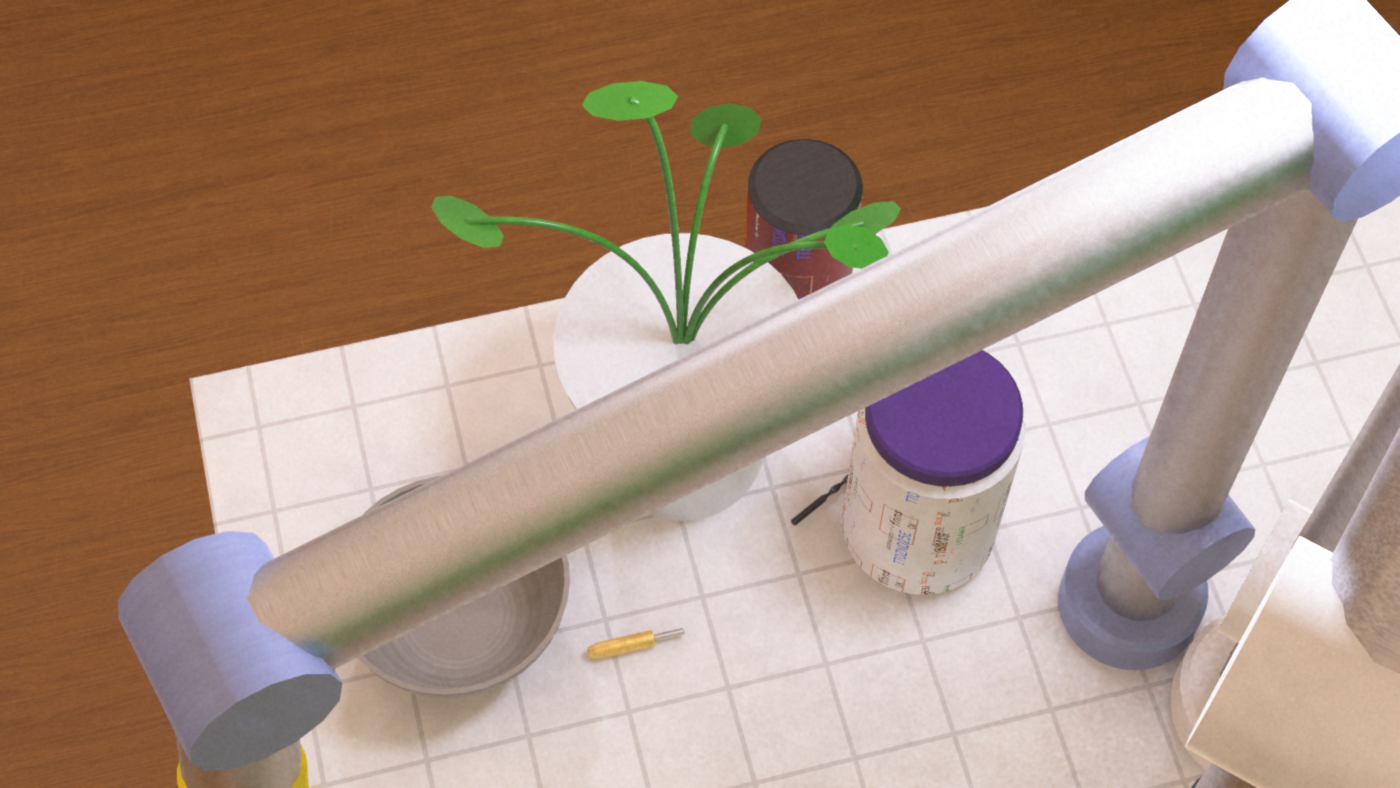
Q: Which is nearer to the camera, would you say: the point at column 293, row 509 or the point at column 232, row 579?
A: point at column 232, row 579
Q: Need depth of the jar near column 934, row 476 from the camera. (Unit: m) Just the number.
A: 1.12
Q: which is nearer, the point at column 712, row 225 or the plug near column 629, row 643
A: plug near column 629, row 643
